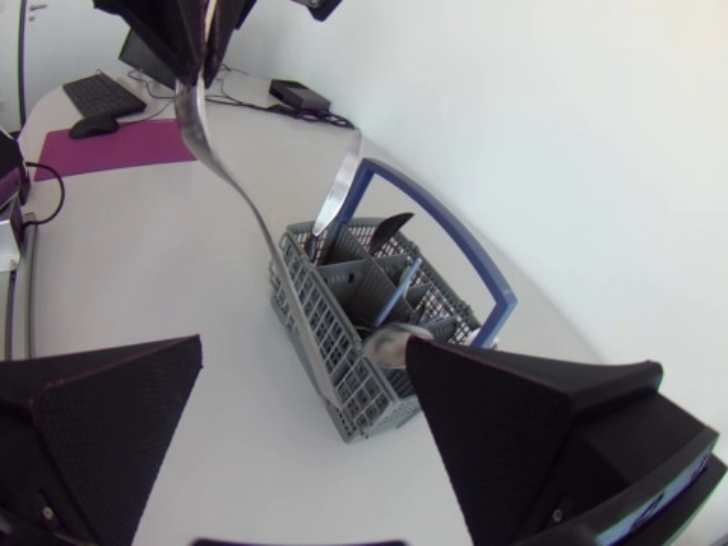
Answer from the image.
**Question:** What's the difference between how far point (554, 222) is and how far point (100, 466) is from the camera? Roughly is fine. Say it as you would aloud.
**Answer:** Sixty-four centimetres.

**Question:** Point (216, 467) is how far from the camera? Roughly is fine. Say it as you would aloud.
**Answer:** Twenty-six centimetres.

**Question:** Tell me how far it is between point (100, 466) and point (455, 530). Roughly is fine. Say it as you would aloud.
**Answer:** Thirty-eight centimetres.

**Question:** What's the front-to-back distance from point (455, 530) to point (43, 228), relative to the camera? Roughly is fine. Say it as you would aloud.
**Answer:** Five centimetres.

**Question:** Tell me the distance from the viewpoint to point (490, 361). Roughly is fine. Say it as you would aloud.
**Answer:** Seven centimetres.

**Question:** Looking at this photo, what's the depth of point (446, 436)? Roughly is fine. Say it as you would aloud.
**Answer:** Eight centimetres.

